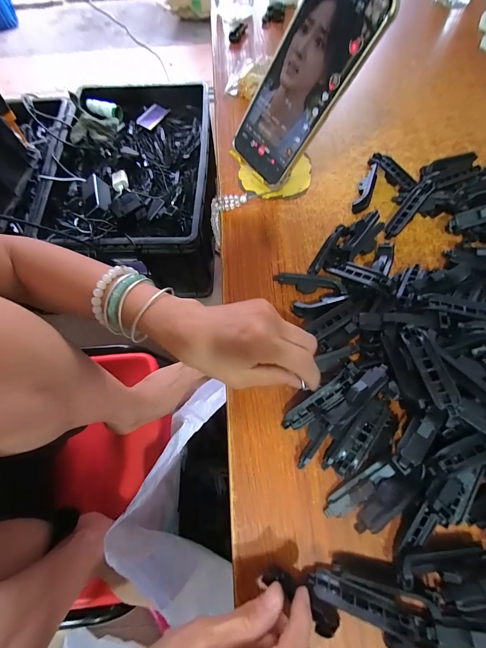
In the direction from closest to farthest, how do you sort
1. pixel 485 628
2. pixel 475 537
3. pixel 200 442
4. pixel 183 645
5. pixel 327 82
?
pixel 183 645 < pixel 485 628 < pixel 475 537 < pixel 327 82 < pixel 200 442

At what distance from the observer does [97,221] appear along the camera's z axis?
2.269 ft

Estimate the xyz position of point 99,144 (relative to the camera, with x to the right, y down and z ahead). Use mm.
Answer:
(-417, -523, 836)

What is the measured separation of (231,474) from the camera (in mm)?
250

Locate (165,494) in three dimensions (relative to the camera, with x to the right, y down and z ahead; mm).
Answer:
(-117, 256, 430)

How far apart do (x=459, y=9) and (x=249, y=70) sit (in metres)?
0.428

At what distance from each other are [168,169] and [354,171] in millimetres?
639

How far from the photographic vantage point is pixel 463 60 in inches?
18.01

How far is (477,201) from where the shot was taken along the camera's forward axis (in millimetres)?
315

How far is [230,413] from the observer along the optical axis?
0.269m

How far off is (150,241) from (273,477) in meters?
0.605

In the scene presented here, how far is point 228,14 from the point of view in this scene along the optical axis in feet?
1.652

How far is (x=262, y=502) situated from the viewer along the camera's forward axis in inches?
9.51

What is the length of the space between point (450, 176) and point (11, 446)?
50.9cm

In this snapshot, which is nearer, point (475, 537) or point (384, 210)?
point (475, 537)

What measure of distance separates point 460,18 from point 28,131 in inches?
43.70

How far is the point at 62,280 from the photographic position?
261 millimetres

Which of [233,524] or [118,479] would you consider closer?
[233,524]

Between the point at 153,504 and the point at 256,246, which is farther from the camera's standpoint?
the point at 153,504

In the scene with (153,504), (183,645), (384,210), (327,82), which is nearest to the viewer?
(183,645)

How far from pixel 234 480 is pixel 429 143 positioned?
48.3cm

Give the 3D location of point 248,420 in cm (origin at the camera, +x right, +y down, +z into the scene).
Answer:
(0.5, 8.9, 26.6)

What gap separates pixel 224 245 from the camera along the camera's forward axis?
33.8cm
